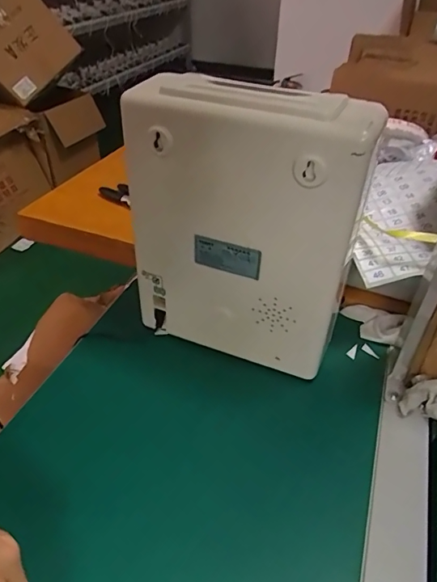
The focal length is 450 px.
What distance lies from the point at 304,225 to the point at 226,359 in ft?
0.565

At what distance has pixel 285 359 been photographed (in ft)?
1.374

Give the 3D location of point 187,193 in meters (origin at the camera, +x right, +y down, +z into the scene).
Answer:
(-0.024, -0.076, 0.353)

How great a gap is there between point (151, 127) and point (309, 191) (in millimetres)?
126

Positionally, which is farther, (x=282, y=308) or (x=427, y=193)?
(x=427, y=193)

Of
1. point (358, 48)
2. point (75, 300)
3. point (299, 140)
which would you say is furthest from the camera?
point (358, 48)

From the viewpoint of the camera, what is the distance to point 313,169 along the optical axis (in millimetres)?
301

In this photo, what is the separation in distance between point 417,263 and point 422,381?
10.7cm

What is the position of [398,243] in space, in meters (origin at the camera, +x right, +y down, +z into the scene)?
(0.174, -0.046, 0.437)

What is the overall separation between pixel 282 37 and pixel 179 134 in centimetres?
233.7

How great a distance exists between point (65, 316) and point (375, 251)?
1124 mm

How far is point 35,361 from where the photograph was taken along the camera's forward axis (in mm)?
1239

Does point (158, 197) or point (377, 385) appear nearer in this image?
point (158, 197)

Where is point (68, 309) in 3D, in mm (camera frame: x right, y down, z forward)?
(-462, 56, 1391)

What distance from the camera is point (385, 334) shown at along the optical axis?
46.2cm

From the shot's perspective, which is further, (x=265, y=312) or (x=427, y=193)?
(x=427, y=193)

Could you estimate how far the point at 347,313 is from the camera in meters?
0.507

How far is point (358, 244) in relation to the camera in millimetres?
442

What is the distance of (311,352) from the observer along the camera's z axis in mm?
399

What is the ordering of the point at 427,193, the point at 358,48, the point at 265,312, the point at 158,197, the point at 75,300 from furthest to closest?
the point at 358,48
the point at 75,300
the point at 427,193
the point at 265,312
the point at 158,197

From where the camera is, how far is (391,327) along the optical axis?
471 millimetres

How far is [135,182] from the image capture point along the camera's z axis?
0.365 metres

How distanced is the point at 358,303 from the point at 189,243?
0.229 m
